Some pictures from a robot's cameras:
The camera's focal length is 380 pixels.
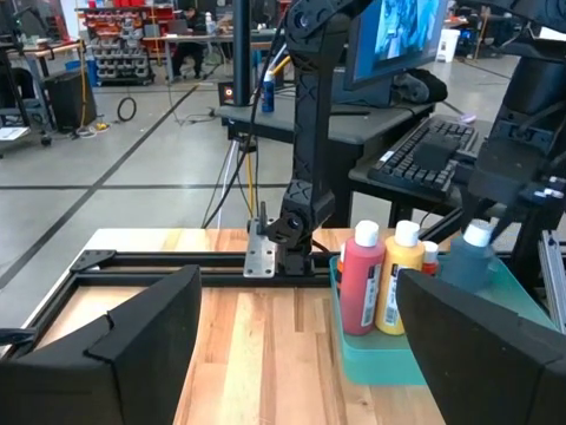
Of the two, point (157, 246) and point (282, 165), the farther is point (282, 165).
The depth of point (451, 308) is 0.08 metres.
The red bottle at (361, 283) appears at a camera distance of 0.49 metres.
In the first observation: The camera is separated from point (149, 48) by 5.62 metres.
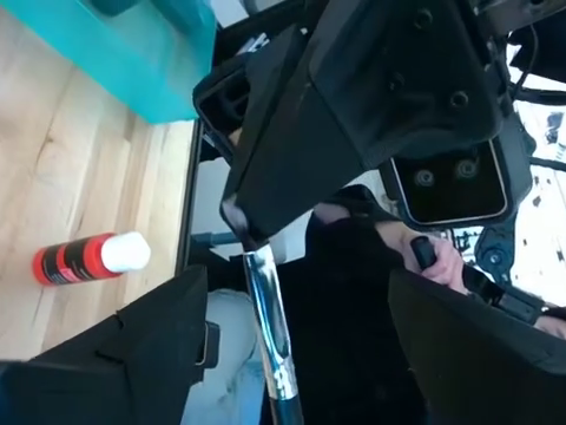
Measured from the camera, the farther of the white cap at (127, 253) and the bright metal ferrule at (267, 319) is the white cap.
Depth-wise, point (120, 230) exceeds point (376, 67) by 0.27 metres.
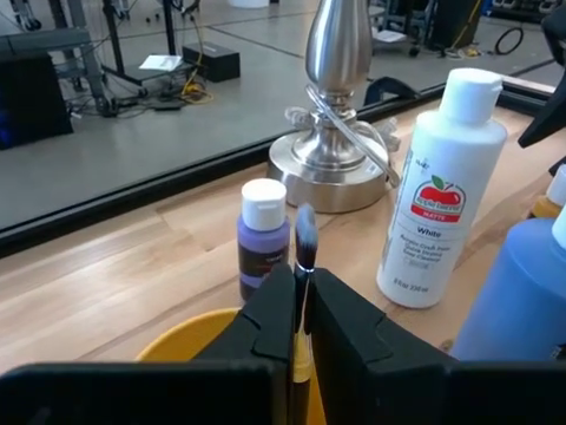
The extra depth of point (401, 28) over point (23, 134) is 2.02 metres.
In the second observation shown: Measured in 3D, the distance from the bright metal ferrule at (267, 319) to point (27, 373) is 0.07 metres.
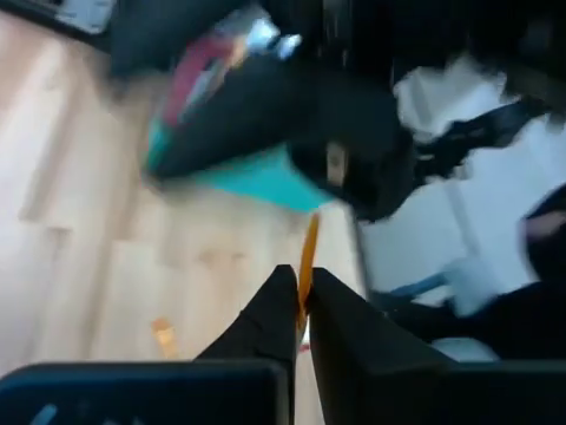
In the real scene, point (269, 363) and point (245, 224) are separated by 0.44 metres, point to point.
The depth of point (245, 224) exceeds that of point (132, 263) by 0.10 metres.
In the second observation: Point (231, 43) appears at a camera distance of 0.56 metres.
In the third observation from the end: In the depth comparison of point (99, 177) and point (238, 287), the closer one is point (99, 177).
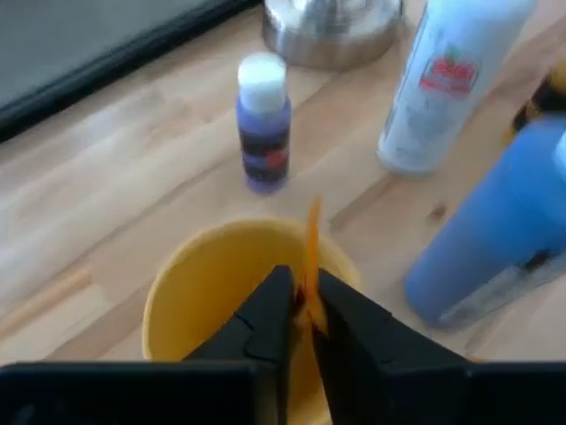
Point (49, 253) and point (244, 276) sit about 0.17 metres from each other.
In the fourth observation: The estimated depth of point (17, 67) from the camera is 0.42 metres.
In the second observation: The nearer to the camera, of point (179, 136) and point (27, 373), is point (27, 373).
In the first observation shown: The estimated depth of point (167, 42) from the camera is 5.52 metres.
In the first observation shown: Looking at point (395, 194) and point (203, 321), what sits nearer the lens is point (203, 321).
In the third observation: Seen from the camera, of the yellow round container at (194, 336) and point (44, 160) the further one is point (44, 160).
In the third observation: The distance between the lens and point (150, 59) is 3.15 metres.
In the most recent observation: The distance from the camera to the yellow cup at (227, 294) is 0.17 metres.
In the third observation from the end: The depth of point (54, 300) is 0.28 metres.
